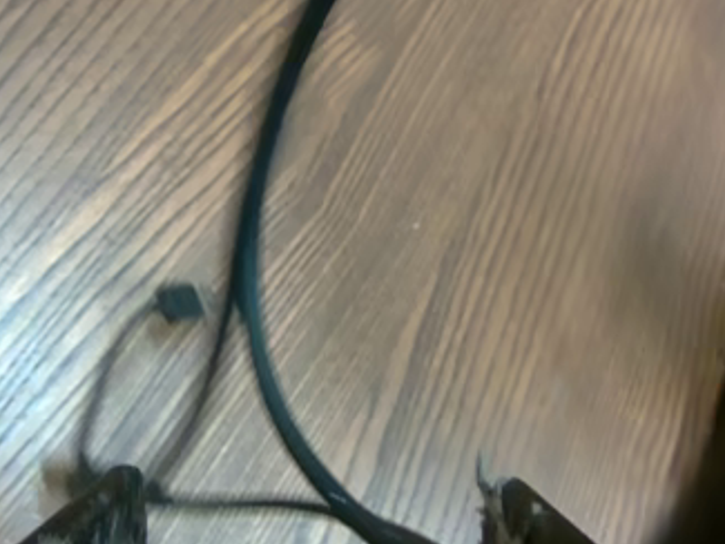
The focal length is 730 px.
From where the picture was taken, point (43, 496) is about 281 mm away.
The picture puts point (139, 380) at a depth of 309 mm.
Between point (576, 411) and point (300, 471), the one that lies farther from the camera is point (576, 411).
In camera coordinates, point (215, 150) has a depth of 355 mm.
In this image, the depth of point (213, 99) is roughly 362 mm.
